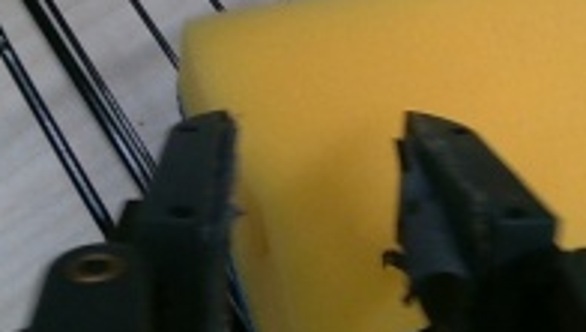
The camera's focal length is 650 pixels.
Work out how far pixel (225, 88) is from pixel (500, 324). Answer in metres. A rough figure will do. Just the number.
0.07
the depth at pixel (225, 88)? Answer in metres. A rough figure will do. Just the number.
0.12
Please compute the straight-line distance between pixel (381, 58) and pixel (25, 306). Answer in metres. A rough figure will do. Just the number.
0.11
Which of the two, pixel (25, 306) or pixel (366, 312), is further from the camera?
pixel (25, 306)
